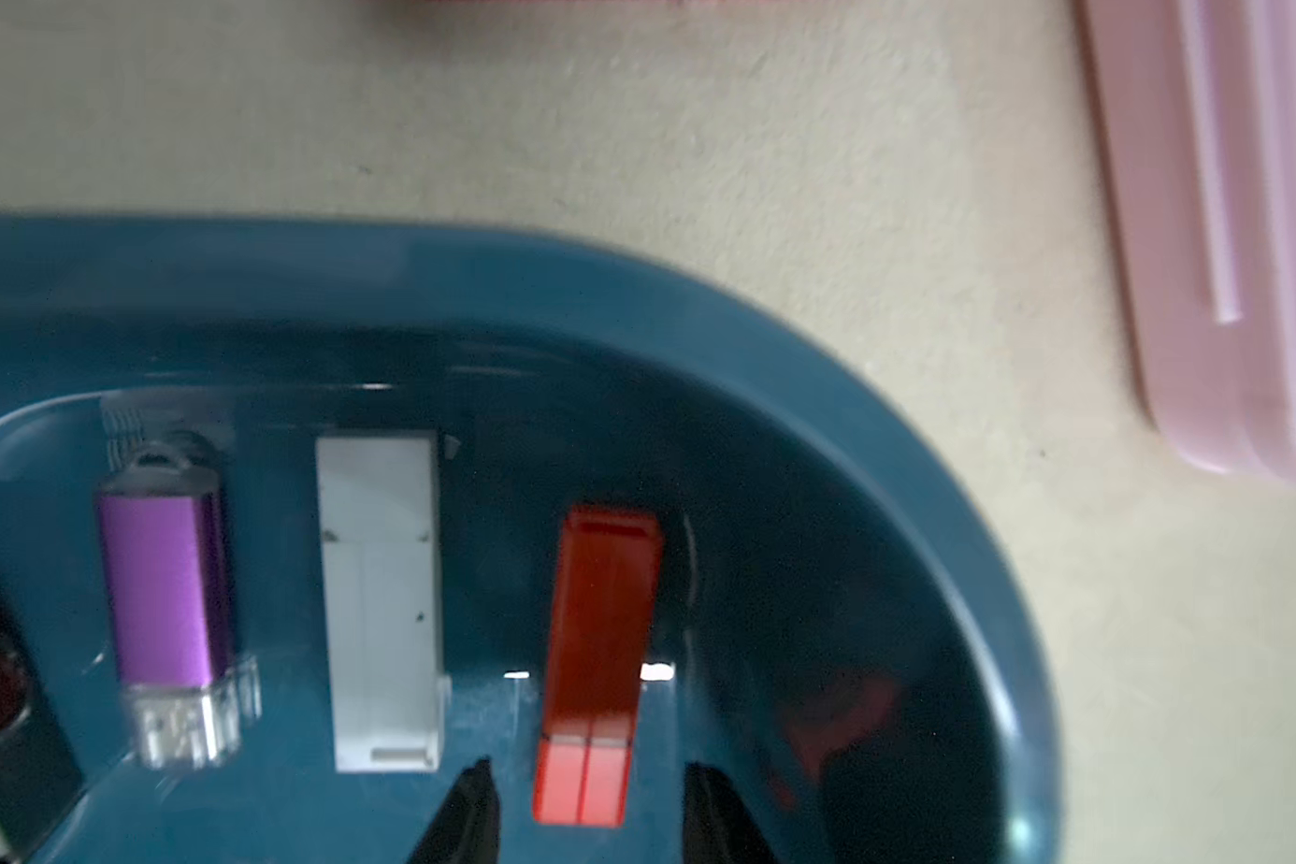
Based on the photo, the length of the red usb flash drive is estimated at five centimetres.
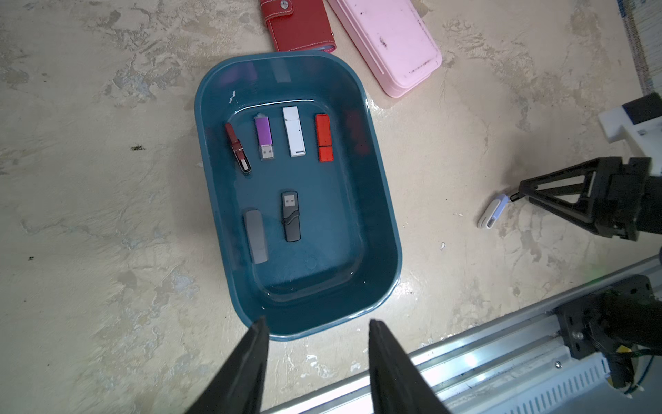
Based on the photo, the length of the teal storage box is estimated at twenty-four centimetres.
